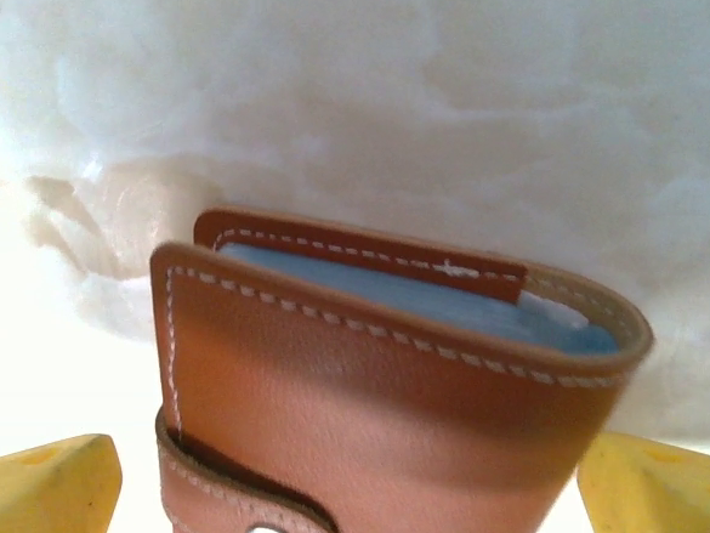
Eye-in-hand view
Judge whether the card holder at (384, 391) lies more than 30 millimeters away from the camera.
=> yes
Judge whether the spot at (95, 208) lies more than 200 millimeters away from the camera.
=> no
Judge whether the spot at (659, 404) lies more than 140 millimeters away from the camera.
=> no
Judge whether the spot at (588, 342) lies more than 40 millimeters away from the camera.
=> yes
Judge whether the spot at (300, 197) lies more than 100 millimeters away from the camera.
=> no
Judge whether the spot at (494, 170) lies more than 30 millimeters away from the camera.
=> yes
